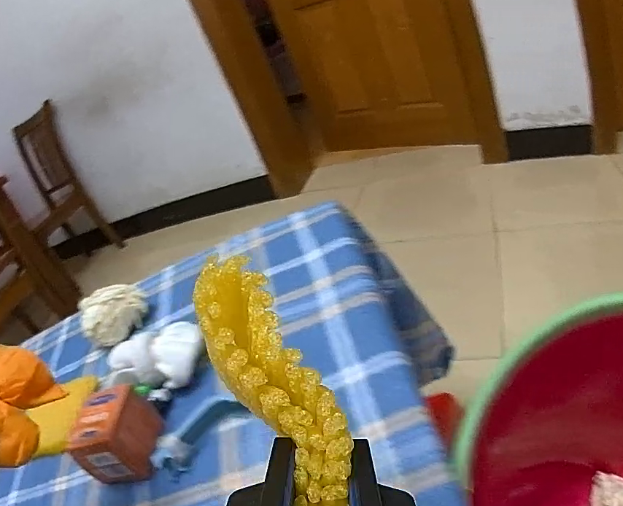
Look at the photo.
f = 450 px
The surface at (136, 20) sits 162 centimetres from the camera.
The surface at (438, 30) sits 157 centimetres from the camera.
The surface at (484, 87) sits 147 centimetres from the camera.
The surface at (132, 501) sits 24 centimetres from the camera.
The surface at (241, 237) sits 48 centimetres from the camera.
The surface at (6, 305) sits 130 centimetres from the camera.
